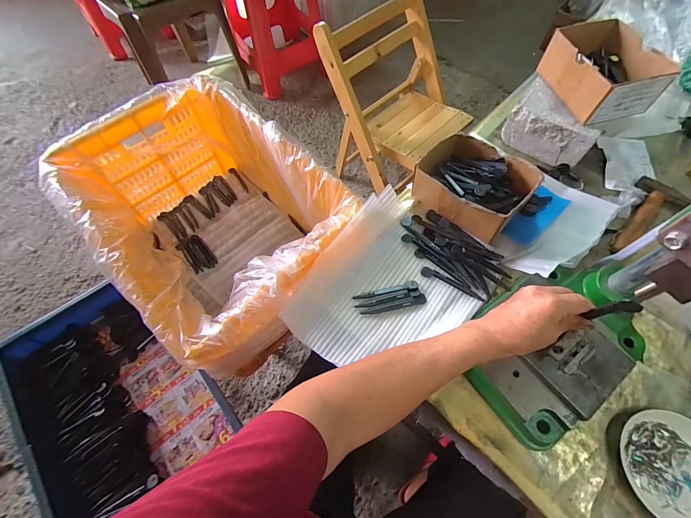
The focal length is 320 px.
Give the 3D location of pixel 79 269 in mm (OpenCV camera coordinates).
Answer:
(-931, 36, 1122)

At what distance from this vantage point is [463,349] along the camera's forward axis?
327 millimetres

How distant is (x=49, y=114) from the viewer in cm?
142.8

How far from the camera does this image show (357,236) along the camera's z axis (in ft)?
1.64

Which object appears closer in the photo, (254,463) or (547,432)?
(254,463)

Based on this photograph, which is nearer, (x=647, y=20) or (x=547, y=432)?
(x=547, y=432)

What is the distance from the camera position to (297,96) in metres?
1.49

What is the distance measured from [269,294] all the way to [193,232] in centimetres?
43.6

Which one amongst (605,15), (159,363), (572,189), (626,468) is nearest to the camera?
(626,468)

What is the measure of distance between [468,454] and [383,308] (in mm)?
209

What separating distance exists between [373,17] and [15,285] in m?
1.50

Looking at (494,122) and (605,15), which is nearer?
(494,122)

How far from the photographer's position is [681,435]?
14.95 inches

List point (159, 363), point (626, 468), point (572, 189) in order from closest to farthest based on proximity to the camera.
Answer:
1. point (626, 468)
2. point (572, 189)
3. point (159, 363)

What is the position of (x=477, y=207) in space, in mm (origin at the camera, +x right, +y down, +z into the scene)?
(190, -75, 461)

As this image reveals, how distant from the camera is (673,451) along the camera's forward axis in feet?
1.23

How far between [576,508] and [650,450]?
0.388ft

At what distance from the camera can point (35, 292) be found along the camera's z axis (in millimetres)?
1065

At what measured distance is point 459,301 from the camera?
0.47 meters

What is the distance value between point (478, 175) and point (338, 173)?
764 mm

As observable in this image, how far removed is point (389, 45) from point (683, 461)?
107.8cm

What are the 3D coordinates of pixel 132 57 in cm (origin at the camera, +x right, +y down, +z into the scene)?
(-109.1, -103.5, 164.2)

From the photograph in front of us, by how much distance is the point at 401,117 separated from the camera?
1.04m
